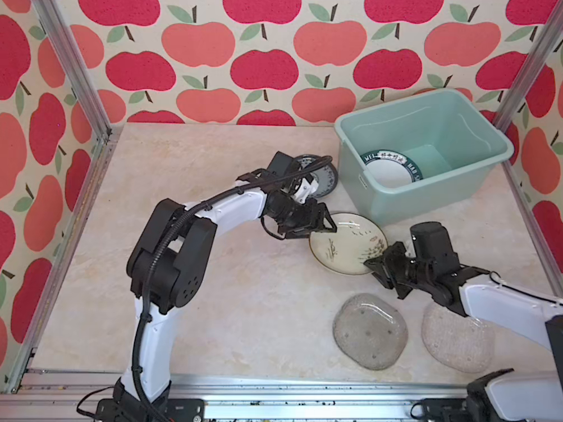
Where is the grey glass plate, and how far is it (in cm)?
(369, 331), 86.7 cm
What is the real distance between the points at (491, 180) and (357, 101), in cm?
42.3
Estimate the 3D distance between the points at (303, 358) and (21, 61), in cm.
87.7
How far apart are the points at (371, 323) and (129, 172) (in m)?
0.744
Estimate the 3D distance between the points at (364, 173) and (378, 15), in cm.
41.0
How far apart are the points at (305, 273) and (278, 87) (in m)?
0.525
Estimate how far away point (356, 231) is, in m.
0.971
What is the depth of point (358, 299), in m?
0.894
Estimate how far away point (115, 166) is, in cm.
115.9
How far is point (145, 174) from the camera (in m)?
1.136
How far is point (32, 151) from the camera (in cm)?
91.6
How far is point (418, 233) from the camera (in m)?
0.742
